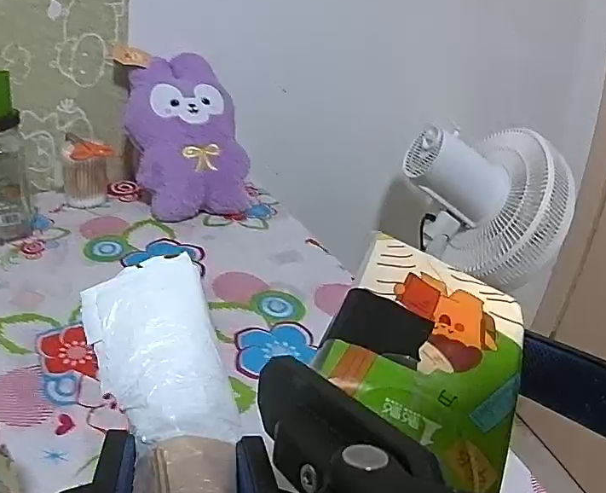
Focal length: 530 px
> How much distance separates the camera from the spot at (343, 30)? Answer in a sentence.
In camera coordinates, the spot at (343, 30) has a depth of 0.757 metres.
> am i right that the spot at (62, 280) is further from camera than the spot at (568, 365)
Yes.
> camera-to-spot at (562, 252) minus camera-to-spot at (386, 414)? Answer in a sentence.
From the viewpoint, the spot at (562, 252) is farther than the spot at (386, 414) by approximately 1.123 metres.
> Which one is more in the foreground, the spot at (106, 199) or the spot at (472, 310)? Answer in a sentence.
From the camera's viewpoint, the closer of the spot at (106, 199) and the spot at (472, 310) is the spot at (472, 310).
